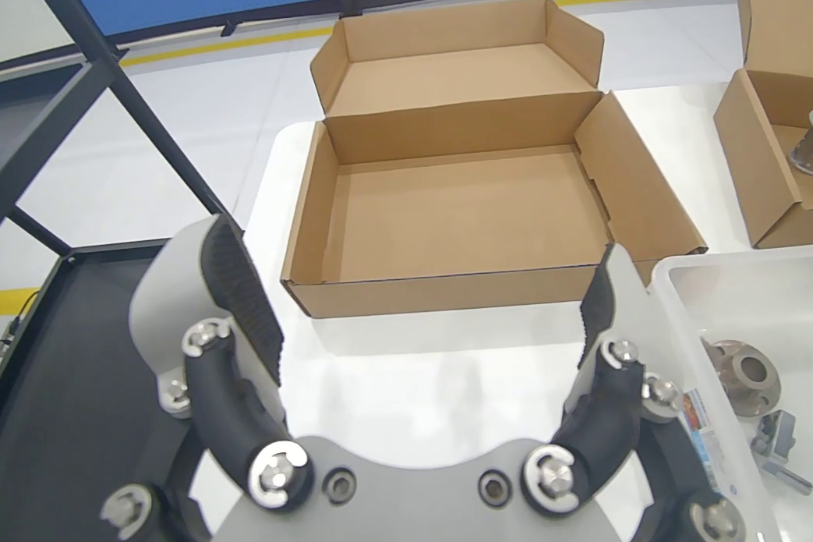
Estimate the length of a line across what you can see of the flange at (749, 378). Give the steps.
Actual size ≈ 5.6 cm
Edge pixels: (731, 339), (766, 413)
Size in pixels = √((766 − 731)² + (413 − 339)²) = 82 px
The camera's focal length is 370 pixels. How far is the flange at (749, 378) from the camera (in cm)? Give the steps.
Distance from the camera = focal length × actual size / size in pixels = 370 × 5.6 / 82 = 25.3 cm
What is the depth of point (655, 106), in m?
0.47
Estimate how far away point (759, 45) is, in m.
0.40
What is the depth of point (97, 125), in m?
1.58
